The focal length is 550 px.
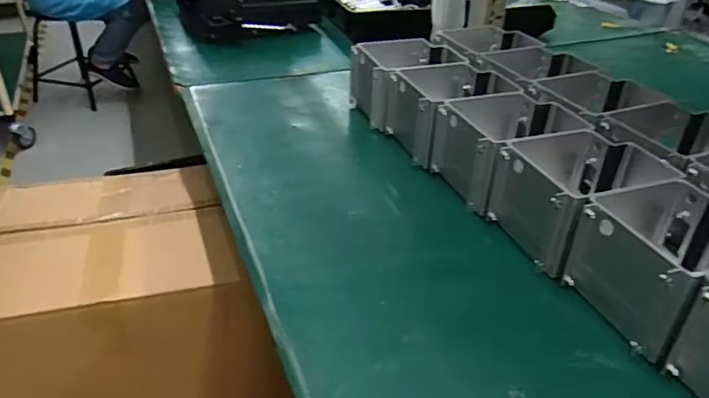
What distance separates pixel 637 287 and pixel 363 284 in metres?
0.26

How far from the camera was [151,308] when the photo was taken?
740mm

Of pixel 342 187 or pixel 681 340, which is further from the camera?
pixel 342 187

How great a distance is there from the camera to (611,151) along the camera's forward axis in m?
0.65

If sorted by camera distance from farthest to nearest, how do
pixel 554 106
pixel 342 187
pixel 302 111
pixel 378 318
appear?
pixel 302 111, pixel 342 187, pixel 554 106, pixel 378 318

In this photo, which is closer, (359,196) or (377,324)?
(377,324)

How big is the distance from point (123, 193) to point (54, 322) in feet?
1.05

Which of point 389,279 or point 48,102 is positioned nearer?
point 389,279

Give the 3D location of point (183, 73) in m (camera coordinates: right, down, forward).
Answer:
(-0.351, -0.257, 1.125)

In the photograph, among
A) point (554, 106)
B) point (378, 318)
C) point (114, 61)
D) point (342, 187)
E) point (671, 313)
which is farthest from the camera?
point (114, 61)

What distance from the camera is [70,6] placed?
2.25 meters

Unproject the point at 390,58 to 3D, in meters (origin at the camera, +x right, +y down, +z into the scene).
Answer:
(0.060, -0.233, 0.913)

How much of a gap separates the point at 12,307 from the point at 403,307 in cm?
51.6

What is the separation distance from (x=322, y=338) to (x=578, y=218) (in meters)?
0.28

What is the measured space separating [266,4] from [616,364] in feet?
3.36

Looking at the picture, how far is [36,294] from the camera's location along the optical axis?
0.73 metres

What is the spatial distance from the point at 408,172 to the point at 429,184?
53 millimetres

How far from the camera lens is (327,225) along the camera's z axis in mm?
675

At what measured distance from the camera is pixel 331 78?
107.4cm

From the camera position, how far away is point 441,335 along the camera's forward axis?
0.53 m

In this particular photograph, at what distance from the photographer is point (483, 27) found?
1010mm

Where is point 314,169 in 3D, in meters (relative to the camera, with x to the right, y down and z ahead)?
(-0.063, -0.047, 0.871)

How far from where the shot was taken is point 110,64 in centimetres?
250.5
